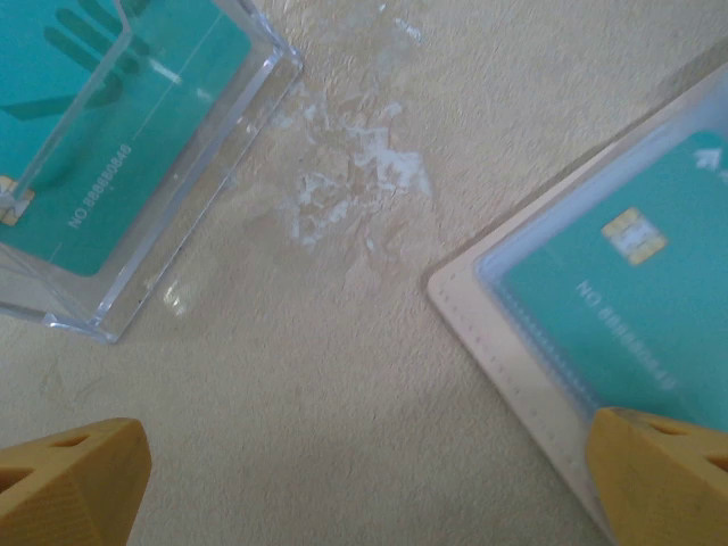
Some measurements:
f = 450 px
Expressed in the hand's own frame, the displacement to the teal-green card seen at <618, 300> is 2 inches right, 1 inch up and 1 inch forward.
